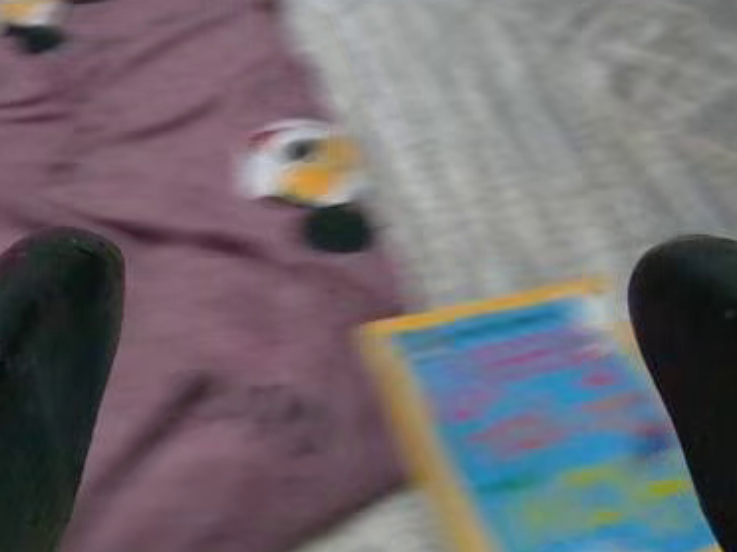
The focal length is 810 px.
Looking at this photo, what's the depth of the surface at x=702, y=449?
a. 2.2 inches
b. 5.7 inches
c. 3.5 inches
c
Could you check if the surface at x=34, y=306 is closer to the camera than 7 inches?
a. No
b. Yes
b
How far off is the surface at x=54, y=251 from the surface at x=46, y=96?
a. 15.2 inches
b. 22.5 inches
b
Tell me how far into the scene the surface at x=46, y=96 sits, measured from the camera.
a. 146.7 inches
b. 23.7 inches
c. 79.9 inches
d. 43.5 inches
b
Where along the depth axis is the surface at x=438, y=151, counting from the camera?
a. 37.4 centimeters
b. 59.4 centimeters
b
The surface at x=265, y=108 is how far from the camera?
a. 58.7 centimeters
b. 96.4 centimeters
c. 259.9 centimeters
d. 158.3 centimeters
a
